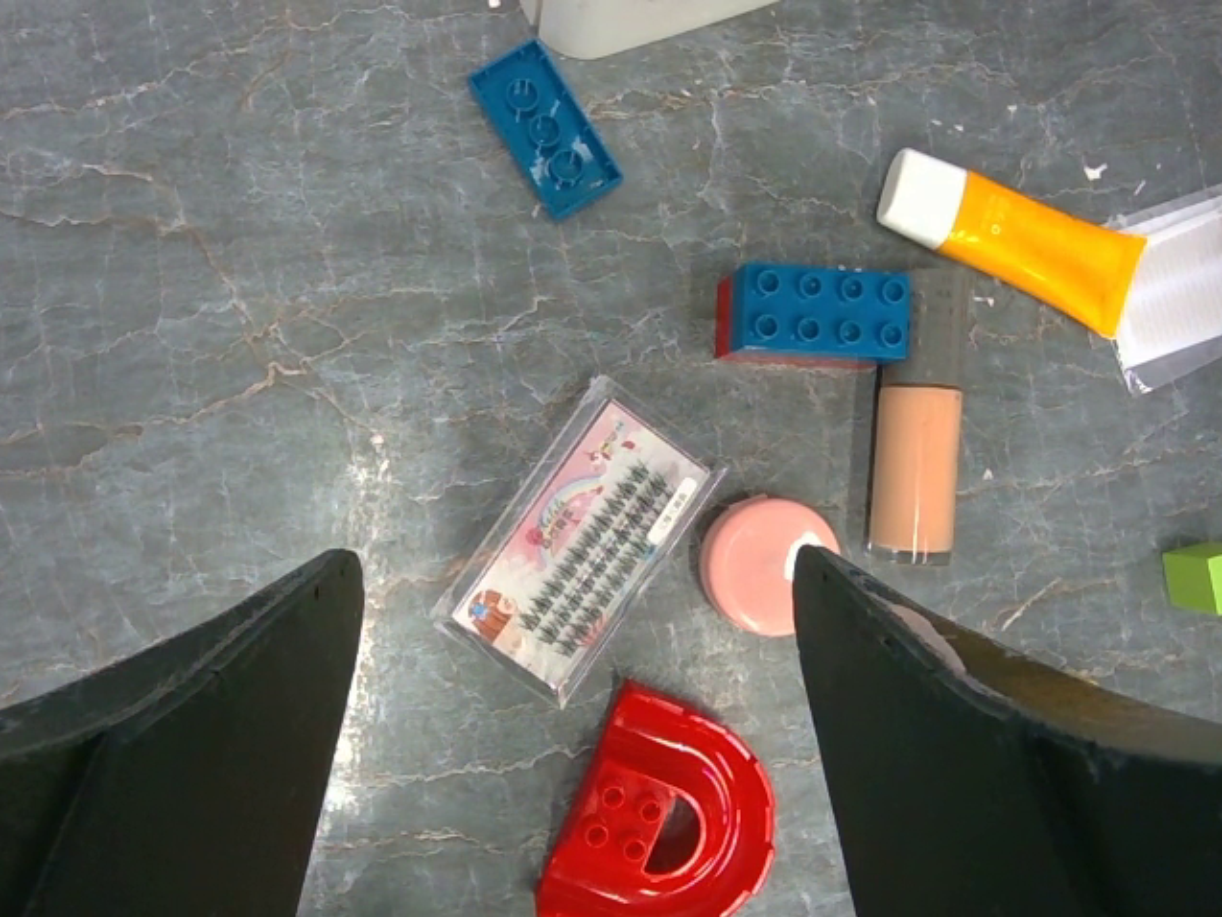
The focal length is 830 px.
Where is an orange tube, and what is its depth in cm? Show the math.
Pixel: (1059, 258)
Edges: (993, 274), (1024, 196)
Size in pixels = sqrt((1024 - 993)^2 + (274 - 196)^2) = 84 px
Physical size: about 3.3 cm
Distance = focal length * physical size / size in pixels = 830 * 3.3 / 84 = 32.6 cm
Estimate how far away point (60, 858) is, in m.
0.06
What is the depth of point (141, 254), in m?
0.32
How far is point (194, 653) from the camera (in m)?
0.09
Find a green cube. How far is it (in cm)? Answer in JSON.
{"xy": [1213, 570], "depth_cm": 34.1}
